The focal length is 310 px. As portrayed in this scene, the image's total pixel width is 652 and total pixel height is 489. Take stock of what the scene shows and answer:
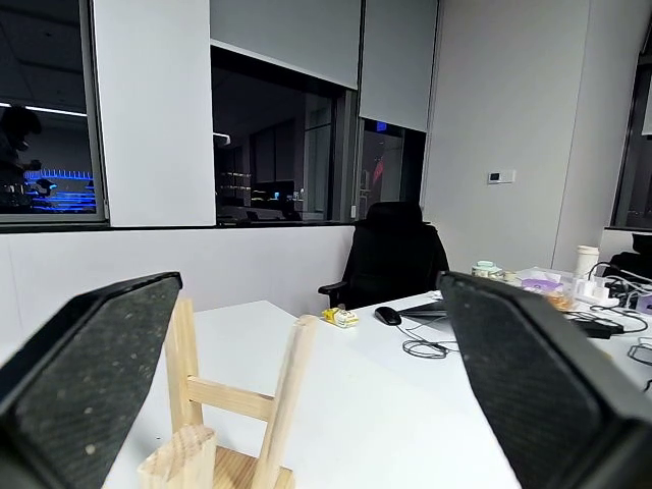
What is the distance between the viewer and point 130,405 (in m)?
0.076

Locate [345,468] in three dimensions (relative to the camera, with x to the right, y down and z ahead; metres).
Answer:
(0.038, 0.274, 0.414)

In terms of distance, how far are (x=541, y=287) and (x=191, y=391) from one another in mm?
1259

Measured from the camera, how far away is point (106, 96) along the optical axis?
4.022ft

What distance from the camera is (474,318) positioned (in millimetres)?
79

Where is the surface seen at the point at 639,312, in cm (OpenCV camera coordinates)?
(105.3, 16.2, 99.9)

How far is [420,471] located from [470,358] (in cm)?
42.8

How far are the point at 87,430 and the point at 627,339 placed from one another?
1.175 metres

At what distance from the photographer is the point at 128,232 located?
1326mm

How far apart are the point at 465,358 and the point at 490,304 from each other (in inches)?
0.78

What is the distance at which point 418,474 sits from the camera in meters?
0.407

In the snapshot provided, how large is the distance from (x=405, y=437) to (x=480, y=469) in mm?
102

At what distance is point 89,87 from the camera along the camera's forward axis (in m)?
1.276

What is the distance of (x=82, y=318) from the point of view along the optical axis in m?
0.063

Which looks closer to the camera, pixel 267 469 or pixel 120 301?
pixel 120 301

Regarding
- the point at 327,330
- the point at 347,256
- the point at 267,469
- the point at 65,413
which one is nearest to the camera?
the point at 65,413

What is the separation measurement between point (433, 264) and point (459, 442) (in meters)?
1.290

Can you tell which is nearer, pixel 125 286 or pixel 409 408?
pixel 125 286

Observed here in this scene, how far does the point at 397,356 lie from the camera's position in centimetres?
71.7

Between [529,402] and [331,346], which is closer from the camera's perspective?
[529,402]

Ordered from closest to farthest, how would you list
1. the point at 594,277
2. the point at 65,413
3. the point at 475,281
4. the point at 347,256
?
1. the point at 65,413
2. the point at 475,281
3. the point at 594,277
4. the point at 347,256

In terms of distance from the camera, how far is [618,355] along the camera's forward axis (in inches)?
29.09

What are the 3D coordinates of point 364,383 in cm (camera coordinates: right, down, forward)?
(9.2, 23.7, 60.6)
